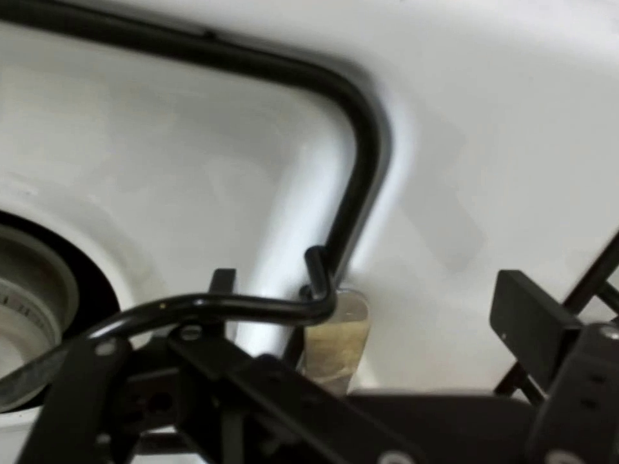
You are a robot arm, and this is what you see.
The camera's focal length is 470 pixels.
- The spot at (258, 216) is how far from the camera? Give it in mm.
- Its depth is about 156 mm.
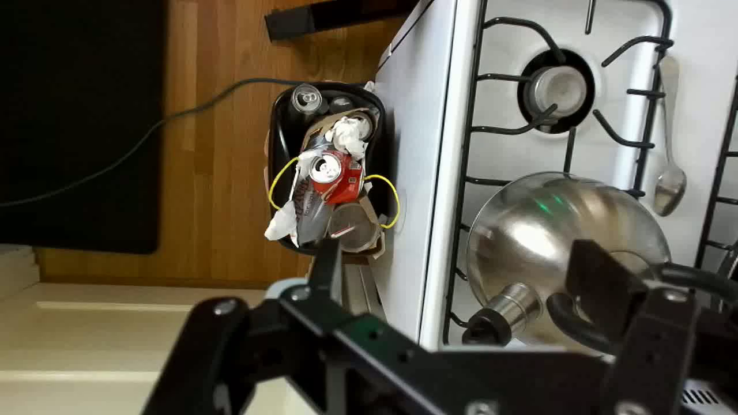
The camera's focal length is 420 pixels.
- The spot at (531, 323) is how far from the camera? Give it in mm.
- Its depth is about 389 mm.
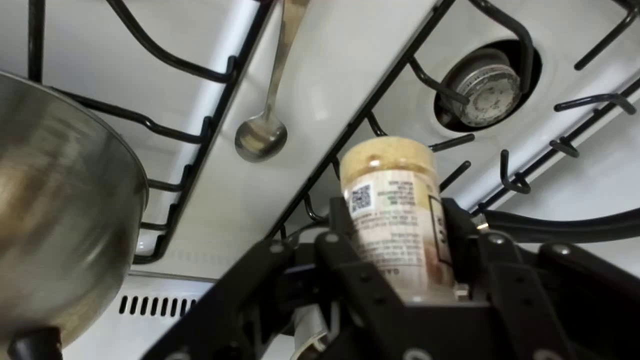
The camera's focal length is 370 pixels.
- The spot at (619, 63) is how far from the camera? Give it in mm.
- Its depth is about 326 mm.
